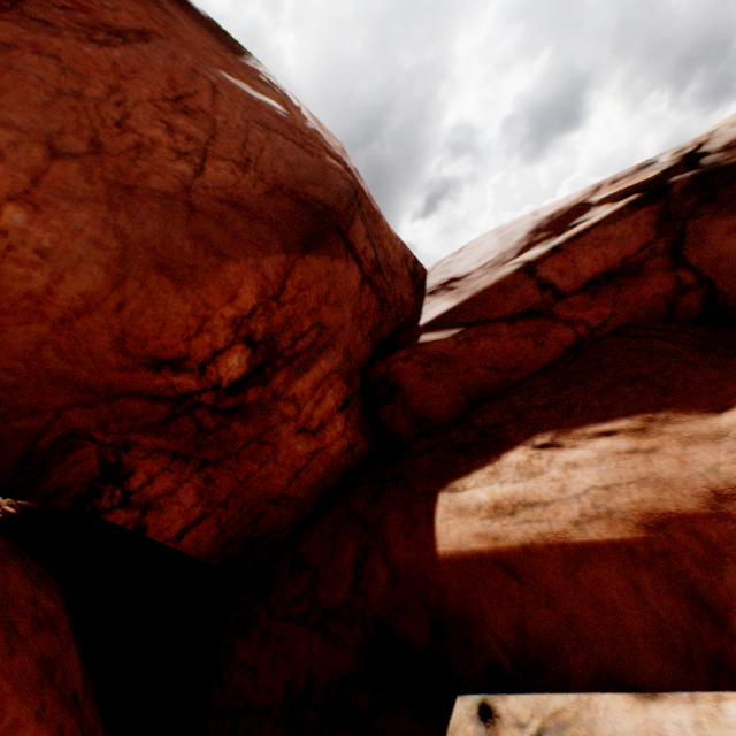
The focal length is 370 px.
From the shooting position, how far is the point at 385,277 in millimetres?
8828

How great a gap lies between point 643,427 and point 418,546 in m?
3.54

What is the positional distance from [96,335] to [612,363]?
7.89 metres

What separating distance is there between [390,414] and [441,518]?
287cm

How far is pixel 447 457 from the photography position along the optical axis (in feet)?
20.4

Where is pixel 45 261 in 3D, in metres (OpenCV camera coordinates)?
(-3.72, -1.23, 4.25)

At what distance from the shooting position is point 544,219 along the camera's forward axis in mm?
9523

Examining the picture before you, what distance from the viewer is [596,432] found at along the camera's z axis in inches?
211

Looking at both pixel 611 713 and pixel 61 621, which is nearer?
pixel 611 713

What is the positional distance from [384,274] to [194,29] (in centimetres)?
632

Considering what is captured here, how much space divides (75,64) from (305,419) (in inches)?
244

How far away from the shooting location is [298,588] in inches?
228

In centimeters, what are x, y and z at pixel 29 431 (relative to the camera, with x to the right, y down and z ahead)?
(-457, 86, 497)

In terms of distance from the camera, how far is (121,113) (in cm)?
548

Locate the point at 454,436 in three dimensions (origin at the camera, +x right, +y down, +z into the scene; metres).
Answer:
(1.54, 1.21, 6.52)

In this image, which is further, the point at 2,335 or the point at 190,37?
the point at 190,37

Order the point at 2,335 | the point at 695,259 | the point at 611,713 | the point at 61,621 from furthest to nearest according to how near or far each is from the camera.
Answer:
the point at 695,259, the point at 2,335, the point at 61,621, the point at 611,713

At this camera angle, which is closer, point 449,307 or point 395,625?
point 395,625

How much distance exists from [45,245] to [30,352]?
1411 millimetres

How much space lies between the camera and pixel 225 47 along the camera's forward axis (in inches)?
318

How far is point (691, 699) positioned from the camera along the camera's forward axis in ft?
10.5

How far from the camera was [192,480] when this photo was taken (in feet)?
19.9

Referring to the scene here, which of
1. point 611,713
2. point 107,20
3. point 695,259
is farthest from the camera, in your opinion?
point 695,259
